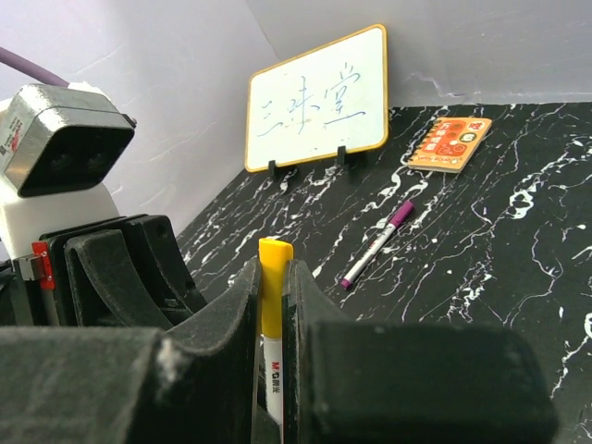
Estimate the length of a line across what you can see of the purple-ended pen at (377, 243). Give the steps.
Physical size ≈ 14.1 cm
Edges: (343, 287), (411, 201)
Size in pixels = √((411 − 343)² + (287 − 201)²) = 110 px
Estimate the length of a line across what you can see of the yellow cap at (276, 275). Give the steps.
Physical size ≈ 4.0 cm
Edges: (276, 240), (276, 338)
Size in pixels = 338 − 240 = 98 px
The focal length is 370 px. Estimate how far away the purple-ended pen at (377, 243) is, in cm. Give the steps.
Distance = focal length × physical size / size in pixels = 370 × 14.1 / 110 = 47.4 cm
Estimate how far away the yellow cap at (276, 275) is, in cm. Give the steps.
Distance = focal length × physical size / size in pixels = 370 × 4.0 / 98 = 15.1 cm
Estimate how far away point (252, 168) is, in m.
0.713
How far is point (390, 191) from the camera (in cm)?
51.4
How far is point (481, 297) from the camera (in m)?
0.344
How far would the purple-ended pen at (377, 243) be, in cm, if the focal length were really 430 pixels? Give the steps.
Distance = focal length × physical size / size in pixels = 430 × 14.1 / 110 = 55.1 cm
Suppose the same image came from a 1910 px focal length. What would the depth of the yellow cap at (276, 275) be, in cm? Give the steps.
Distance = focal length × physical size / size in pixels = 1910 × 4.0 / 98 = 78.0 cm
